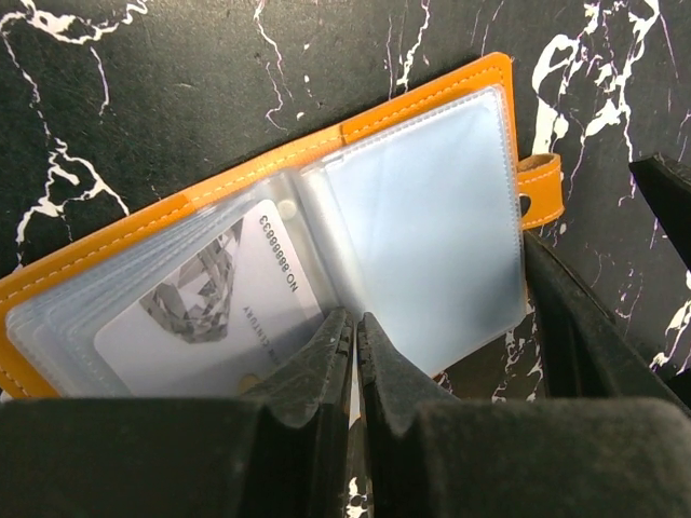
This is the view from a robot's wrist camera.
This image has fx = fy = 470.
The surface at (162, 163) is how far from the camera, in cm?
11.4 centimeters
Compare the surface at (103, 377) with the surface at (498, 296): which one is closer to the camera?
the surface at (103, 377)
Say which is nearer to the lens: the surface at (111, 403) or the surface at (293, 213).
the surface at (111, 403)
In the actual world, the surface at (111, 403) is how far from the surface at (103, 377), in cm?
8.8 centimeters
